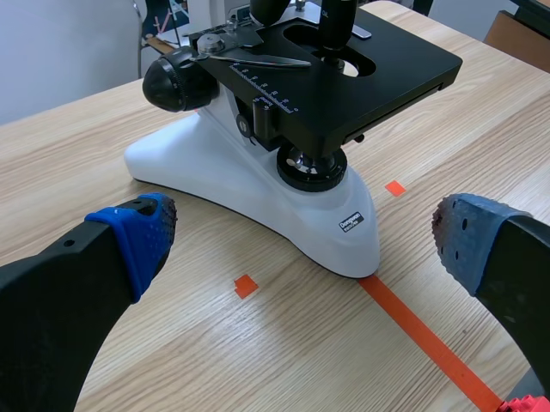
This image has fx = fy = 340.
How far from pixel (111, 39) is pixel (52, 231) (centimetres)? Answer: Around 115.6cm.
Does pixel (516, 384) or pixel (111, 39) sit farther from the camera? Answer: That's pixel (111, 39).
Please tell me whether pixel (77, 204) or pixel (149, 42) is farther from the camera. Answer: Pixel (149, 42) lies farther out.
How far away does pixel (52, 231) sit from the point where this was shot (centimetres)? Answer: 36.1cm from the camera.
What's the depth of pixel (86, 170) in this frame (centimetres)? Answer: Roughly 41.9cm.
